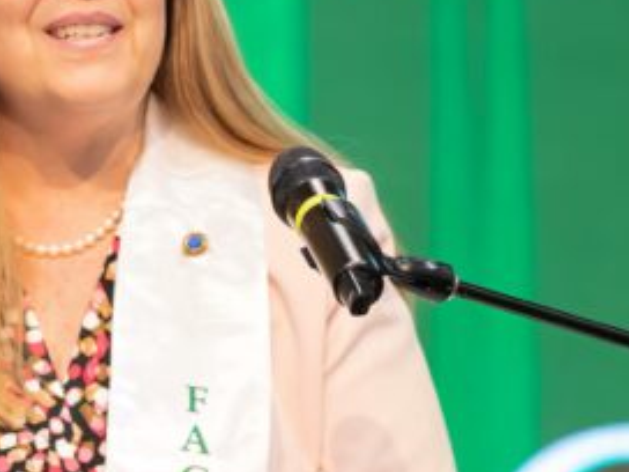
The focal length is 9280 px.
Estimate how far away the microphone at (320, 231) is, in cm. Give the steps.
Edge pixels: (280, 154), (380, 300)
Actual size parallel to the image plane ≈ 10.6 cm
Size in the image = √((380 − 280)² + (300 − 154)²) = 177 px
Distance from the camera = focal length × actual size ÷ size in the image = 9280 × 10.6 ÷ 177 = 555.8 cm
